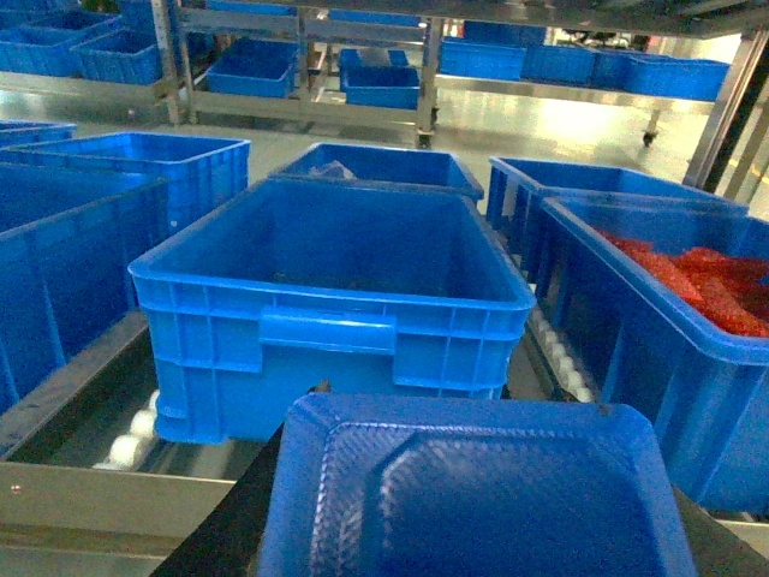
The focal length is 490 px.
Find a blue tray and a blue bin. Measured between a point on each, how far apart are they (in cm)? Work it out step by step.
Blue tray: pixel (655, 357), depth ≈ 41.1 cm
Blue bin: pixel (294, 325), depth ≈ 35.7 cm
Difference in the image plane ≈ 29.7 cm
Depth difference = 41.1 - 35.7 = 5.4 cm
Distance = √(difference in the image plane² + depth difference²) = √(29.7² + 5.4²) = 30.2 cm
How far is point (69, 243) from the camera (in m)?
0.507
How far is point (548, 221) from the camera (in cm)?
73.8
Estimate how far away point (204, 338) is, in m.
0.379
